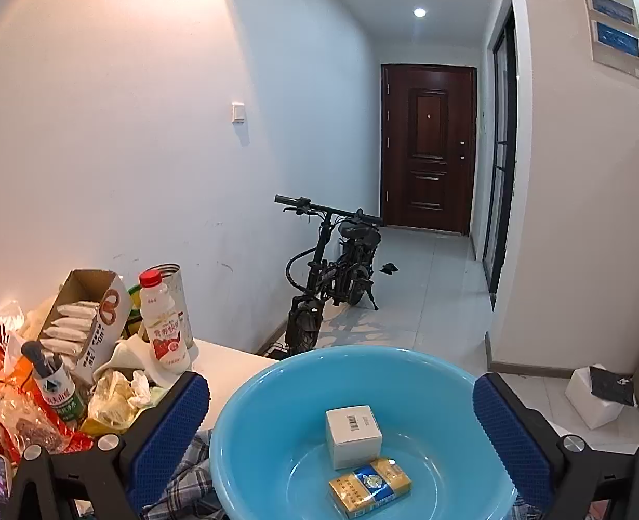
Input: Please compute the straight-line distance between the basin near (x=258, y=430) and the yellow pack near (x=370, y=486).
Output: 0.14 m.
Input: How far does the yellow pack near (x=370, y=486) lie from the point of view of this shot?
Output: 0.29 m.
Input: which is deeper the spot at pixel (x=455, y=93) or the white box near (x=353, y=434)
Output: The spot at pixel (x=455, y=93).
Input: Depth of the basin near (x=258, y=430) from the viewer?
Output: 0.32 m.
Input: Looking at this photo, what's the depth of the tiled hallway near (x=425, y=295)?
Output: 2.32 m.
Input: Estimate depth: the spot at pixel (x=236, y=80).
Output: 1.21 m.
